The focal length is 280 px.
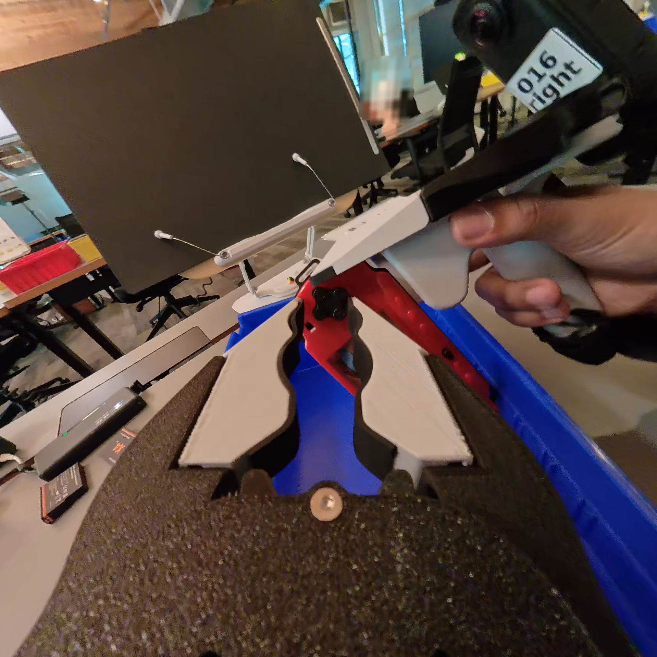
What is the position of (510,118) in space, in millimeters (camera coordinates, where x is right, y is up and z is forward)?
(2297, 2651, 3487)

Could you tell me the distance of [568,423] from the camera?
12.6 cm

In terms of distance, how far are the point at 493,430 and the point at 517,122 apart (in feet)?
16.443

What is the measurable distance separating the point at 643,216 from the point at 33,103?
58.1 cm

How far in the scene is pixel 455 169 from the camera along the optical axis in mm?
115

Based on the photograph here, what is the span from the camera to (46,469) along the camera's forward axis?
336 mm

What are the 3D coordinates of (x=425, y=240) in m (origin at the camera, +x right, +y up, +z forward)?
(0.048, 0.043, 0.136)

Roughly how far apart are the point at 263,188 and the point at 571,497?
0.467m

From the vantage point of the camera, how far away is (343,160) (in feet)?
1.515

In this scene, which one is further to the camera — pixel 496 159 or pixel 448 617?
pixel 496 159

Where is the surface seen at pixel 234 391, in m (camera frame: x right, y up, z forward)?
(-0.027, -0.018, 0.081)

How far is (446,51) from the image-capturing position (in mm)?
4204

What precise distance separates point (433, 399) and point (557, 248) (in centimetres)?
12.1

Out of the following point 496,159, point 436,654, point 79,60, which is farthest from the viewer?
point 79,60

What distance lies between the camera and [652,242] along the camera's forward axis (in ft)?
0.402

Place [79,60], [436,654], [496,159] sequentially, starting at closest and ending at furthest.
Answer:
[436,654], [496,159], [79,60]

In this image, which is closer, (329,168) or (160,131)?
(160,131)

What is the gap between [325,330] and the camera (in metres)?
0.155

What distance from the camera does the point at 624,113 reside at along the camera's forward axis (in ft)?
0.422

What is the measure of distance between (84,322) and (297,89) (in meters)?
1.861

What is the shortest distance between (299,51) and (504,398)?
56.1 centimetres

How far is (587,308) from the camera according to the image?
0.502ft
